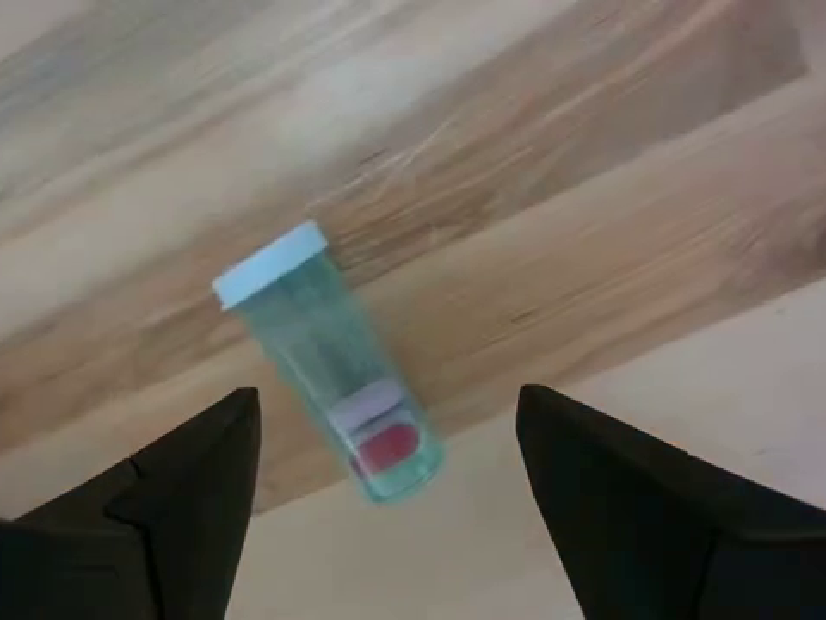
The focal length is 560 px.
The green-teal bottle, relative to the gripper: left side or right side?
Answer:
left
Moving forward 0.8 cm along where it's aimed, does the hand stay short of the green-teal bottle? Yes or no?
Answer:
yes
